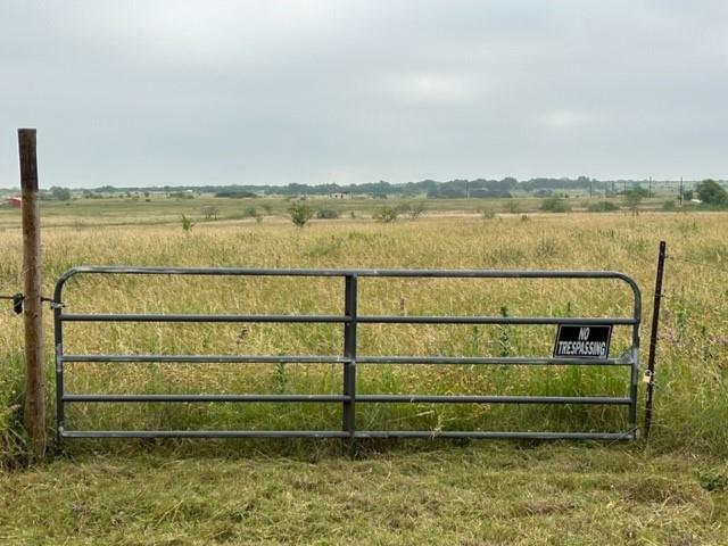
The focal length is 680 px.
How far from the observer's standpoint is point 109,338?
6.84 m

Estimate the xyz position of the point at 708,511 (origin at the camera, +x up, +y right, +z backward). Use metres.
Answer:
(-1.39, 2.01, -3.98)

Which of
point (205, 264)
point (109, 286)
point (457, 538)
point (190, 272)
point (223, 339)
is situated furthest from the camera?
point (205, 264)

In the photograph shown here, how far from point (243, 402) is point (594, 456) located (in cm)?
252

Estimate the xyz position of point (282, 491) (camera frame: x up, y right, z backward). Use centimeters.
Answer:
(-136, -50, -423)

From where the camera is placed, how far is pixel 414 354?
6.38 metres

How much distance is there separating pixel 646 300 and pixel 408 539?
7.42 metres

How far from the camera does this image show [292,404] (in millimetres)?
5199

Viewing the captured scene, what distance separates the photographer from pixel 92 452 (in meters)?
4.78

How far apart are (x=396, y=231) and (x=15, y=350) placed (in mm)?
21641

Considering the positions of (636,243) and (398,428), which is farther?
(636,243)

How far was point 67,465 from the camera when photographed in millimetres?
4559

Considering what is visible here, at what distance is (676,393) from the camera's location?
534cm

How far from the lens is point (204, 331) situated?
736 cm

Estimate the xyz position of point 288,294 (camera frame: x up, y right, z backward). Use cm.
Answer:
(-32, -114, -1028)

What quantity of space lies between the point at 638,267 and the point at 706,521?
11024 mm

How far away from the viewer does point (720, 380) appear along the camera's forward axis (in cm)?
541

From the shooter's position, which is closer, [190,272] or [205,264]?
[190,272]

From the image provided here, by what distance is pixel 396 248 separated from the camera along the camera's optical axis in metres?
18.9

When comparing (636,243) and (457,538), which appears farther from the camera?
(636,243)

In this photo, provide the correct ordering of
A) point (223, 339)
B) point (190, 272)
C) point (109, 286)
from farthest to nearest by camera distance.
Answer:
point (109, 286) > point (223, 339) > point (190, 272)

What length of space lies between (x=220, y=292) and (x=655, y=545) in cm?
772

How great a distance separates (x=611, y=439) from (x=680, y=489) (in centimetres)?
77
